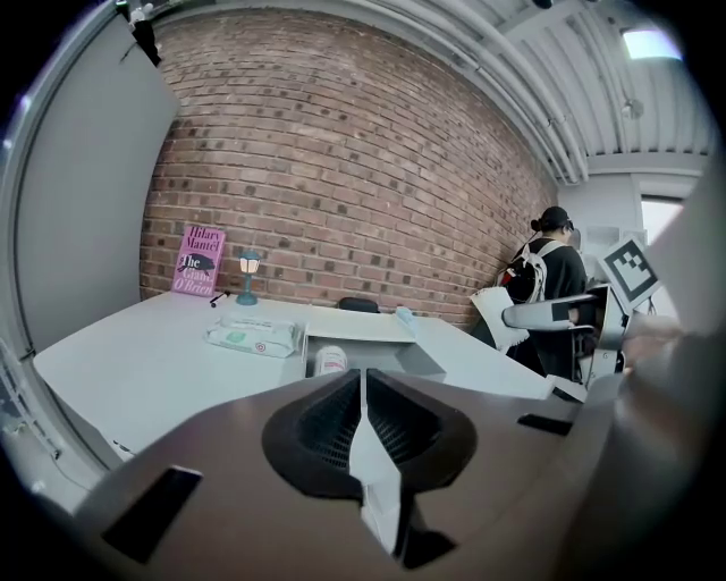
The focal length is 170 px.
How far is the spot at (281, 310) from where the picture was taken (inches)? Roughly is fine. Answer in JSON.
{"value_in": 22}
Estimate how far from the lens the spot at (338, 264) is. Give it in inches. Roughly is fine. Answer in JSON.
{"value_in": 27}
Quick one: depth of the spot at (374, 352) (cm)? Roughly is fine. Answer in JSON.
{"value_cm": 36}
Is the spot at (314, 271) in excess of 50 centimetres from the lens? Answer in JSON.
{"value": true}
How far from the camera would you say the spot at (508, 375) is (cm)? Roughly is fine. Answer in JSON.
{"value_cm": 37}
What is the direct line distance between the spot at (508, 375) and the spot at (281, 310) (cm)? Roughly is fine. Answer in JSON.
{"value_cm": 74}
